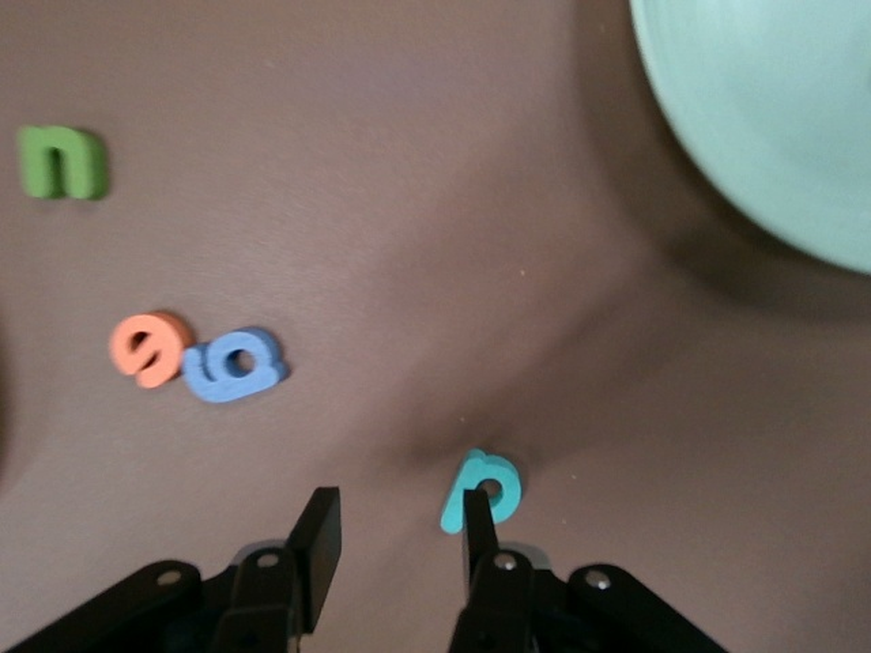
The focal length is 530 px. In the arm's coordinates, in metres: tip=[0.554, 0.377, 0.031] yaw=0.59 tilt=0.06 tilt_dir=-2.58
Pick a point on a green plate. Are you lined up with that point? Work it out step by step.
Green plate: pixel (760, 82)
Going straight down, the gripper lands at: (416, 472)
Gap right in the image ~ 0.118 m
Gap up in the image ~ 0.138 m
Image right, in the arm's axes = (cos(yaw), sin(yaw)) = (cos(0.59), sin(0.59)) = (0.831, 0.556)
Image up, in the arm's axes = (-sin(yaw), cos(yaw)) = (-0.556, 0.831)
Move = gap right * image right + gap up * image up = 0.118 * (0.831, 0.556) + 0.138 * (-0.556, 0.831) = (0.021, 0.180) m
Goal = tip + move = (0.554, 0.377) + (0.021, 0.180) = (0.575, 0.557) m
Length of the move = sqrt(0.021**2 + 0.180**2) = 0.181 m
Lined up (within 0.02 m)? 0.181 >= 0.02, so no
